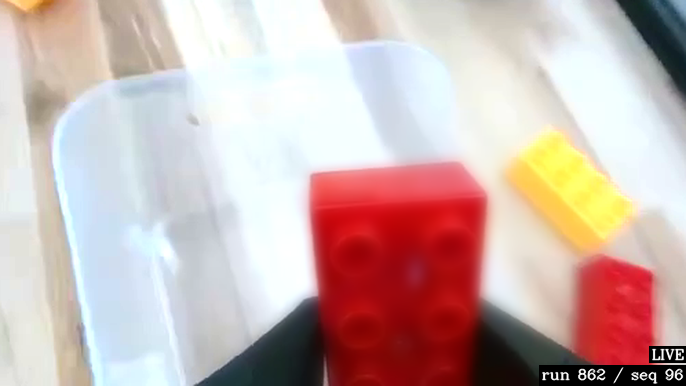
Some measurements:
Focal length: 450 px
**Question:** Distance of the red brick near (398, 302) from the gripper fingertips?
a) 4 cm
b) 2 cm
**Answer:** b) 2 cm

